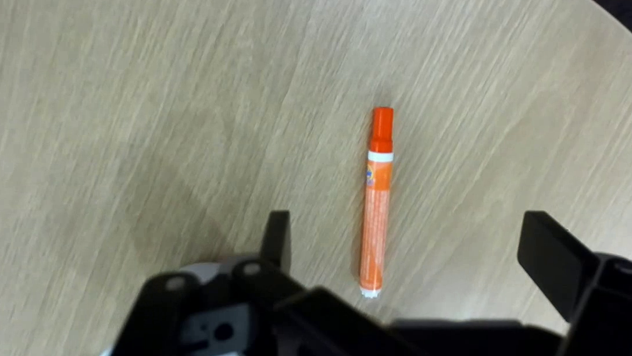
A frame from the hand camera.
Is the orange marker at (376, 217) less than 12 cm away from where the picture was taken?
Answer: no
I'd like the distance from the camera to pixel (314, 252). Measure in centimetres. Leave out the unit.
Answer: 29.8
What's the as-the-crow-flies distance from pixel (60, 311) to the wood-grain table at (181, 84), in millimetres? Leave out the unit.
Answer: 178
